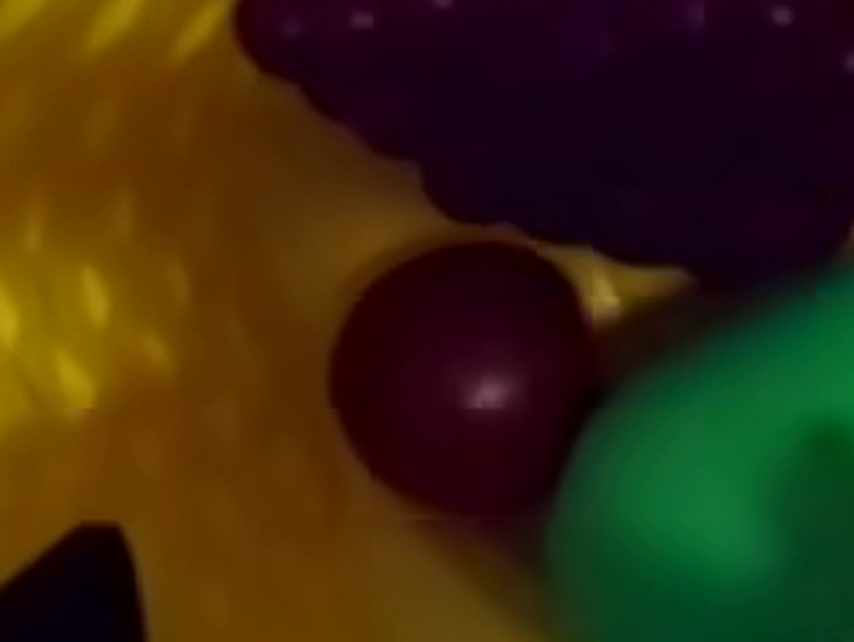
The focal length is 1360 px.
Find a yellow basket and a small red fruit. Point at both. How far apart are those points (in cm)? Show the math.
Yellow basket: at (64, 144), depth ≈ 21.5 cm
Small red fruit: at (458, 378), depth ≈ 22.7 cm
Offset in the image plane ≈ 7.6 cm
Depth offset = 22.7 − 21.5 = 1.2 cm
Straight-line distance = √(offset in the image plane² + depth offset²) = √(7.6² + 1.2²) = 7.7 cm
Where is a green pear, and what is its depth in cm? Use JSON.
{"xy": [761, 514], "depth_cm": 20.8}
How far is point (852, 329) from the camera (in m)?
0.216
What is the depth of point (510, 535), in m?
0.256
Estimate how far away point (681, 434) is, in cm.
21.4
